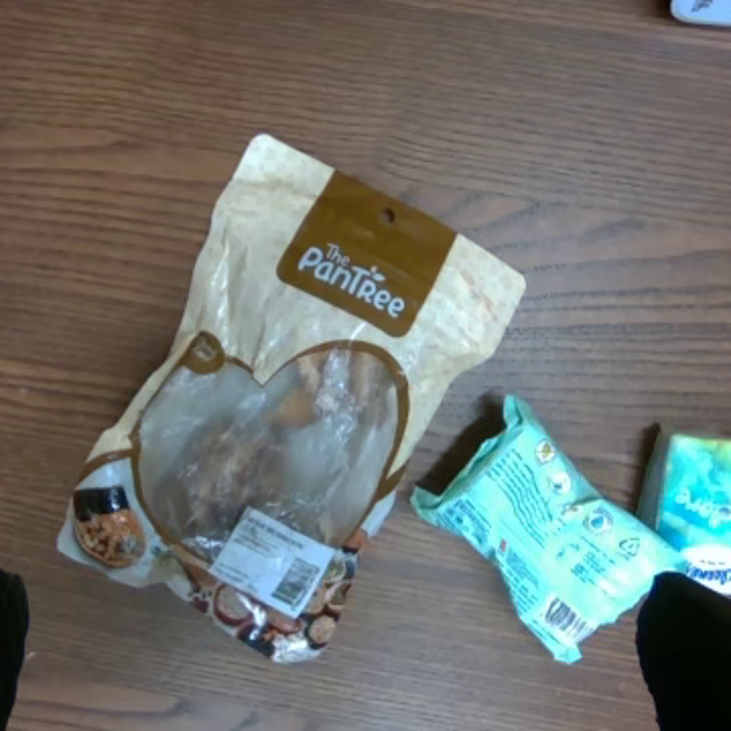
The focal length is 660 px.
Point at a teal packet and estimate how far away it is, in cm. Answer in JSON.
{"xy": [577, 557], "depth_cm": 31.1}
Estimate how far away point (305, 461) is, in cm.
31.3
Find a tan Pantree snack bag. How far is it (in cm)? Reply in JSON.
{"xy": [352, 303], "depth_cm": 30.6}
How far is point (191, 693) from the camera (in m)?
0.35
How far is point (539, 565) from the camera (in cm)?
30.8
